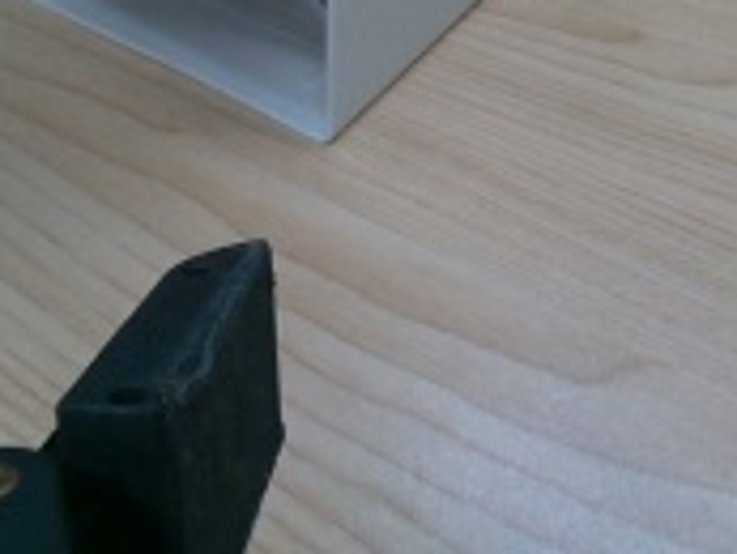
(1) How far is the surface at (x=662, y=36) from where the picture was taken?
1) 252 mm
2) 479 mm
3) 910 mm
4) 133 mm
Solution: 1
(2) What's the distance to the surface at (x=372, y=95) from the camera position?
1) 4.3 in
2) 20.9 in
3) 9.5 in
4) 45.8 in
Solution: 3
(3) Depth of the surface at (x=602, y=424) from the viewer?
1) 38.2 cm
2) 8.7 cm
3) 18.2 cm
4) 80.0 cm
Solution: 3
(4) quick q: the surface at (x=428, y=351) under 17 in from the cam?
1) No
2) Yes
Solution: 2
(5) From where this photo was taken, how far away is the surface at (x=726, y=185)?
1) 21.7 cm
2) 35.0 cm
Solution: 1
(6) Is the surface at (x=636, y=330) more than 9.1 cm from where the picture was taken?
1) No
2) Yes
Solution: 2
